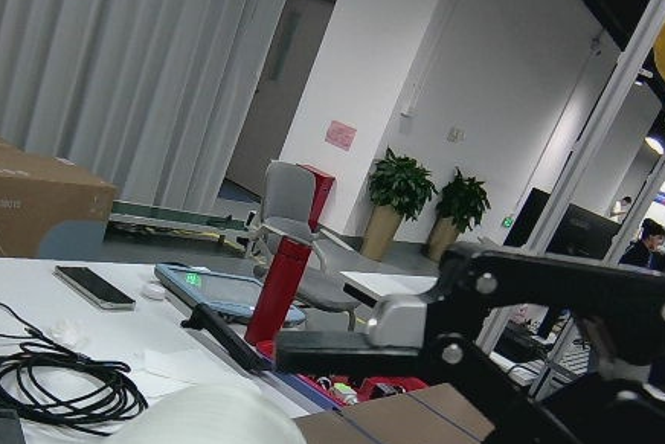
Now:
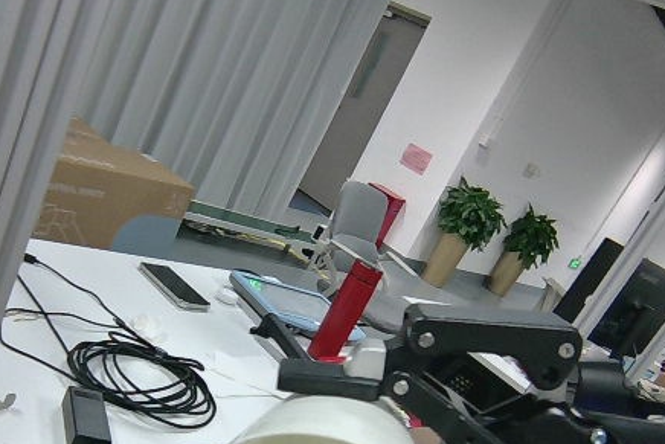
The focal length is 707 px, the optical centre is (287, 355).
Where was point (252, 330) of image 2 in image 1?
[183, 323]
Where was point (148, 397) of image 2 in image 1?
[71, 408]
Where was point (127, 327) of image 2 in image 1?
[43, 336]
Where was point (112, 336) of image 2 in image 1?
[25, 347]
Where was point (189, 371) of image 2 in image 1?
[116, 374]
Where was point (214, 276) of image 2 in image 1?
[138, 273]
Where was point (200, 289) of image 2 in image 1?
[123, 287]
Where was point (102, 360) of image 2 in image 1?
[17, 375]
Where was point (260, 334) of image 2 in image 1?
[192, 327]
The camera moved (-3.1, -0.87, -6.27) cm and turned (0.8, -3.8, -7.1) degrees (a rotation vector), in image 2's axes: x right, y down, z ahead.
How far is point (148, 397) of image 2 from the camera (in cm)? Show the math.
In image 1: (71, 408)
Lens distortion: small
Corrected for the turn = (71, 408) rotated by (-0.8, 3.8, 7.1) degrees = (116, 393)
Disparity in x = 116 - 148 = -32 px
Pixels from centre = 116 - 287 = -171 px
Depth = (focal length * move right - pixels from centre * move ahead) / disparity = (707 * (-3.1) - (-171) * (-6.27)) / (-32) = (-2191.7 - 1072.17) / (-32) = -3263.87 / (-32) = 102.0 cm
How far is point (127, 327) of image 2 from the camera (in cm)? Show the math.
In image 1: (43, 336)
Lens distortion: small
Corrected for the turn = (43, 336) rotated by (-0.8, 3.8, 7.1) degrees = (98, 320)
Disparity in x = 98 - 127 = -29 px
Pixels from centre = 98 - 287 = -189 px
Depth = (focal length * move right - pixels from centre * move ahead) / disparity = (707 * (-3.1) - (-189) * (-6.27)) / (-29) = (-2191.7 - 1185.03) / (-29) = -3376.73 / (-29) = 116.4 cm
